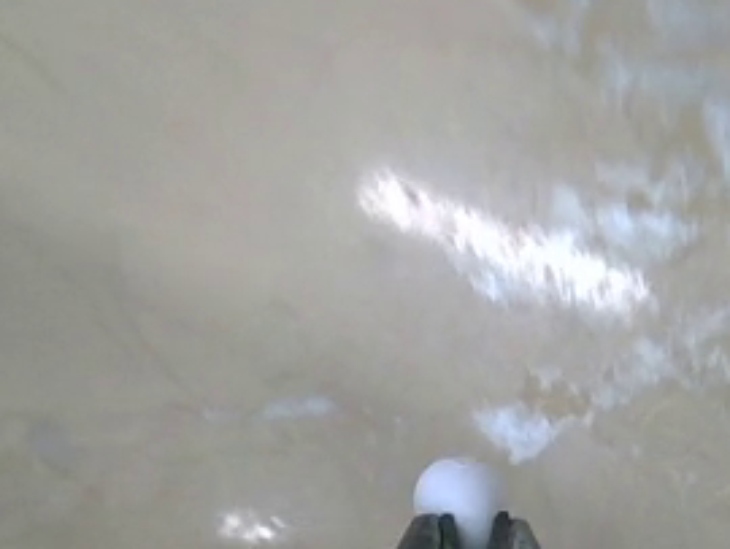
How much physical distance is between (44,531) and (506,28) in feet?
0.711

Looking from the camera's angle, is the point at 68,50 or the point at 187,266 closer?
the point at 187,266

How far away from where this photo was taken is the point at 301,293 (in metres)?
0.335

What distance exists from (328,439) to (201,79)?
13.1 centimetres

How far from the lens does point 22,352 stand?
0.373m

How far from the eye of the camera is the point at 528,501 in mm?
289

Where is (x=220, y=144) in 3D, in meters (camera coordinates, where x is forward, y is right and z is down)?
(0.361, -0.046, -0.041)

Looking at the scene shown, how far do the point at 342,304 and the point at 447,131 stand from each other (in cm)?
6.1

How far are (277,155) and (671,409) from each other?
15.0 centimetres

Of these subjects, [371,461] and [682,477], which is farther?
[371,461]

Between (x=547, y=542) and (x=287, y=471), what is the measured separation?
0.083 metres

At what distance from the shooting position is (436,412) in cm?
30.7

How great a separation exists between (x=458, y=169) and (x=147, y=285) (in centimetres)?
11.0

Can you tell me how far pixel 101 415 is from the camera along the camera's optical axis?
35.4cm

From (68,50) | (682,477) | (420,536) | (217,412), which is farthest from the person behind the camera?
(68,50)

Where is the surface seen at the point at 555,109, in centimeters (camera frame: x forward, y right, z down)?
(31.6, 5.6, -4.8)

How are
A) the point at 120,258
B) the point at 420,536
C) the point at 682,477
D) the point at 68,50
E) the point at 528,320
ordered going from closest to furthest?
the point at 420,536
the point at 682,477
the point at 528,320
the point at 120,258
the point at 68,50

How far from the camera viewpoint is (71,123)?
1.274ft

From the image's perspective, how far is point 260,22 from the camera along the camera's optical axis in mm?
366

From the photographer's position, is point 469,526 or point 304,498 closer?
point 469,526

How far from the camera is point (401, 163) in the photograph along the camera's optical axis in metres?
0.332

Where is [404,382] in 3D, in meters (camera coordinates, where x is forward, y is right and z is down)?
(0.313, 0.012, 0.032)

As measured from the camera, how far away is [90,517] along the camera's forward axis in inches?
13.61
